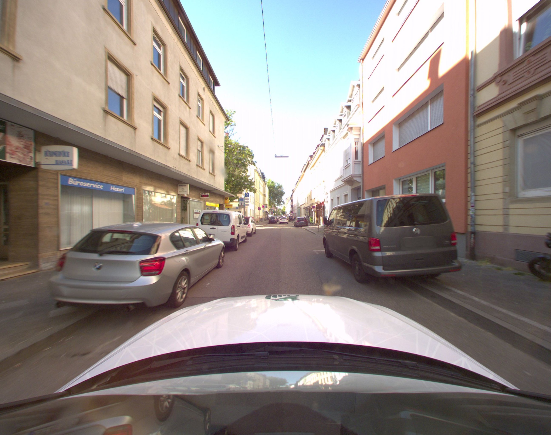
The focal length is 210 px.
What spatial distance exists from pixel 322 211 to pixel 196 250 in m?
26.7

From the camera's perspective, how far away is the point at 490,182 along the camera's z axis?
5.69 metres

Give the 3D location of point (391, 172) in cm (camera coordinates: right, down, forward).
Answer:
(570, -221, 1048)

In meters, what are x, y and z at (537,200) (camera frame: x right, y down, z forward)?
(5.80, -0.36, 4.64)

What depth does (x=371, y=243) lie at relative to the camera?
419 centimetres

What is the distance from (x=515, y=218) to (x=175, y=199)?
13.7 meters

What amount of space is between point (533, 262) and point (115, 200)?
12489mm

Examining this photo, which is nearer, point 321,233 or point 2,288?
point 2,288

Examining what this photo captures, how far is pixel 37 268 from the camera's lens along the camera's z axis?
5191 millimetres

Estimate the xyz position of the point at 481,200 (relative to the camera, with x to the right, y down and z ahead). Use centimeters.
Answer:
(584, -44, 596)

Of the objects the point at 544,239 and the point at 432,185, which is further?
the point at 432,185

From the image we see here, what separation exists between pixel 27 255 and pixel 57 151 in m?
2.71

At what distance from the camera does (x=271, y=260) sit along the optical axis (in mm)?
7177

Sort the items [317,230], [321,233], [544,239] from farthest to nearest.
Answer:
[317,230] → [321,233] → [544,239]

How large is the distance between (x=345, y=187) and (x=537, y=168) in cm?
1368

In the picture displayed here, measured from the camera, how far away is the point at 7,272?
15.5 ft

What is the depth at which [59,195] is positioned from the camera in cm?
564

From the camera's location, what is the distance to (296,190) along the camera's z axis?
77226mm

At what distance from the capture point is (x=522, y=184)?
511 cm

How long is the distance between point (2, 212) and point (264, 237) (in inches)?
436

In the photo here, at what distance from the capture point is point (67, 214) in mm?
6286

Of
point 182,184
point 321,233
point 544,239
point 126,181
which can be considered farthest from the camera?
point 321,233

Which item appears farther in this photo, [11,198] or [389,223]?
[11,198]
